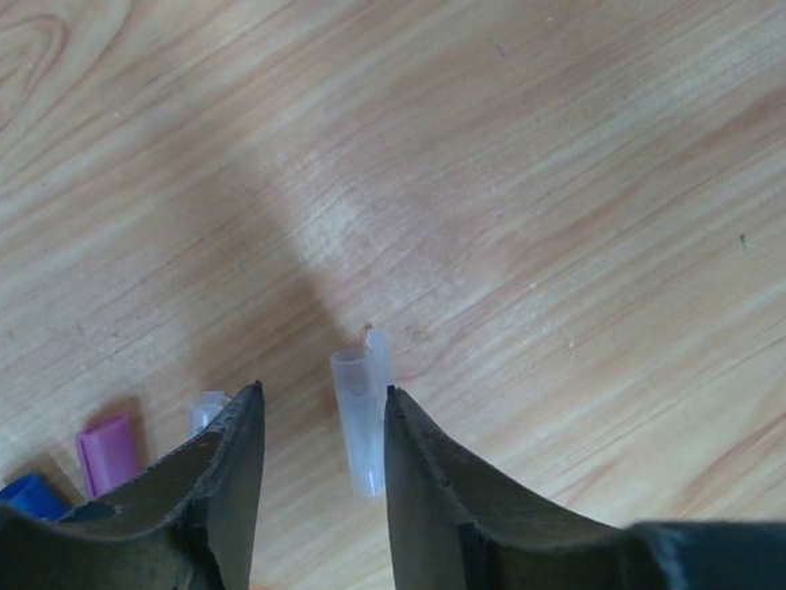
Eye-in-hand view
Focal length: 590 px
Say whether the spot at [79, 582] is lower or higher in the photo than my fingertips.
In the photo, the spot at [79, 582] appears lower than the fingertips.
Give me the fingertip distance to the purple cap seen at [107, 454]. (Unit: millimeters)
55 mm in a straight line.
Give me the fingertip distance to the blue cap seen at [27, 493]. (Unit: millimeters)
75 mm in a straight line.
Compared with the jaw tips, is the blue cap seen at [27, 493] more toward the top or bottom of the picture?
The blue cap seen at [27, 493] is closer to the bottom edge than the jaw tips.
